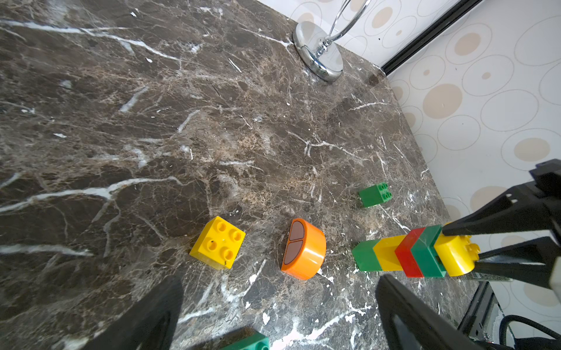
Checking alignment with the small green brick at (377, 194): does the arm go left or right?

right

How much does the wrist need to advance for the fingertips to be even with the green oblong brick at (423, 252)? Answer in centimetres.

about 9.6 centimetres

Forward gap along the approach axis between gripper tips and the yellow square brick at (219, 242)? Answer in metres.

about 0.063 metres

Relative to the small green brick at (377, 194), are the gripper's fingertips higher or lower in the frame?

lower

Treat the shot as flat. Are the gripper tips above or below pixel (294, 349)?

above

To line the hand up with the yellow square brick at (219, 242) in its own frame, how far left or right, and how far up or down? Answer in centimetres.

5.0 centimetres left and 3.5 centimetres down

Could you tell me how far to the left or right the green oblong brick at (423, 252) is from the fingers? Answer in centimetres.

16.2 centimetres right

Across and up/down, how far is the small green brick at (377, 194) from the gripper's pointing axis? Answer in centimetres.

17.6 centimetres right and 9.7 centimetres down

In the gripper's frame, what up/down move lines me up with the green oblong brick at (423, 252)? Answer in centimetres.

8.2 centimetres down

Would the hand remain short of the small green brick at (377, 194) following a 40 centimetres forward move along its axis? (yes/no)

no

